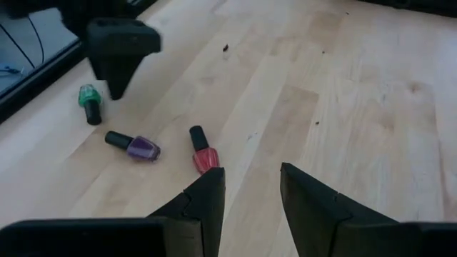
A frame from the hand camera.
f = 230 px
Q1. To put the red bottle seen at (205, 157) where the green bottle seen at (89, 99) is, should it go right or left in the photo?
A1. left

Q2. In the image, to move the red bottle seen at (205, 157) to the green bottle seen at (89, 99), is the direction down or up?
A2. up

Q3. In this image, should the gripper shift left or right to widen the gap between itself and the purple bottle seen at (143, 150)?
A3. right

